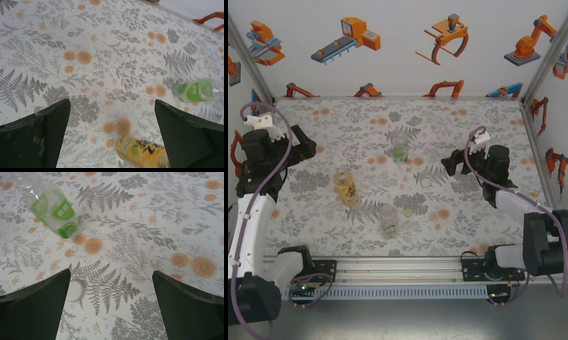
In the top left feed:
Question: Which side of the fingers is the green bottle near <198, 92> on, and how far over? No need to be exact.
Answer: 23 centimeters right.

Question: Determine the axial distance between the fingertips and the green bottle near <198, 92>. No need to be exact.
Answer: 14 centimeters.

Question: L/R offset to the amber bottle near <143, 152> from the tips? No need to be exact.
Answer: 6 centimeters right.

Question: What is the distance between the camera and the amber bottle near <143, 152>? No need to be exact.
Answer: 25 centimeters.

